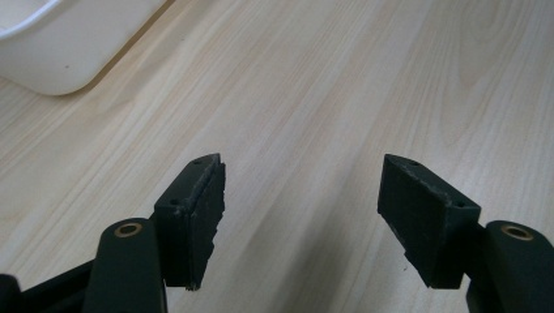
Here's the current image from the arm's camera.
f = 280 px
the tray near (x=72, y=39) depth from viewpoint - 145 mm
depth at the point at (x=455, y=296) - 116 mm
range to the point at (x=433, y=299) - 116 mm
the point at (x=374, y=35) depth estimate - 181 mm
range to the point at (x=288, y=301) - 119 mm
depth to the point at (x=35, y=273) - 129 mm
